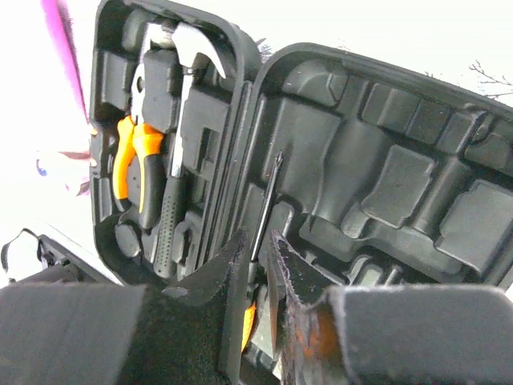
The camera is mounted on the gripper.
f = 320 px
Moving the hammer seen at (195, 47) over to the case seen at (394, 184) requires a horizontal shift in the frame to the right.
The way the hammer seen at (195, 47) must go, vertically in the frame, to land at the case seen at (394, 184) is down.
